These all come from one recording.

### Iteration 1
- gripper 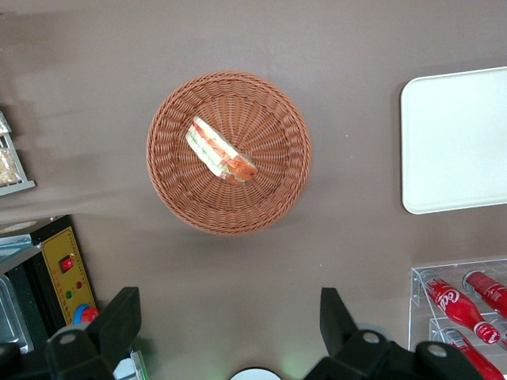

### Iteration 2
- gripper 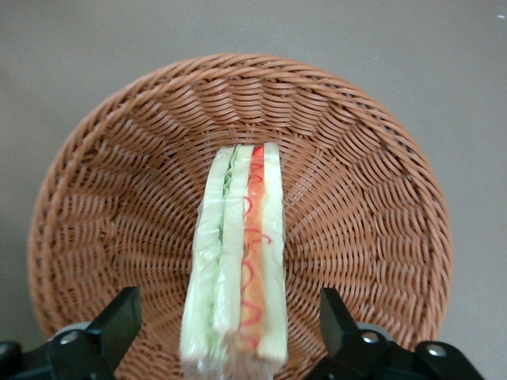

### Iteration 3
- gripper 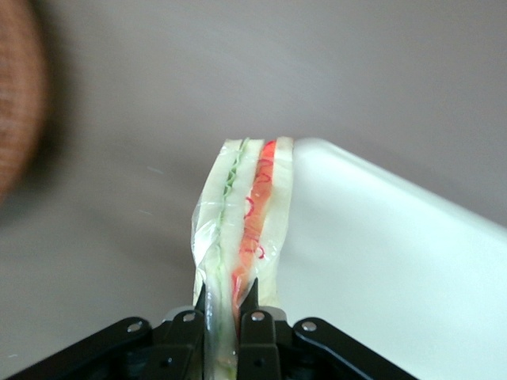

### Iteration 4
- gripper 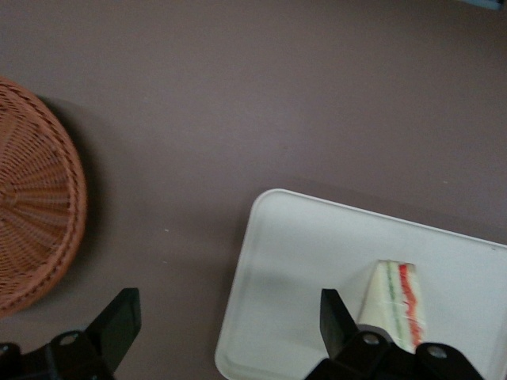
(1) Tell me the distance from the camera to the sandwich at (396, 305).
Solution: 0.341 m
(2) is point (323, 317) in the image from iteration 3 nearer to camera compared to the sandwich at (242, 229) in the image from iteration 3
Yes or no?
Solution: no
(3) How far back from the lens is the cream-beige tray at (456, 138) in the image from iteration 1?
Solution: 0.597 m
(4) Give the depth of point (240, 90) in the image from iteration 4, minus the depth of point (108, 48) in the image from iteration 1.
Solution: -0.165 m
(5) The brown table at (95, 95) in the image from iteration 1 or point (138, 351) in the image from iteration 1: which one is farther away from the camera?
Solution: point (138, 351) in the image from iteration 1
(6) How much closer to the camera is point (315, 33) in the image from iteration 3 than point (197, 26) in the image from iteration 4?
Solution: 0.130 m
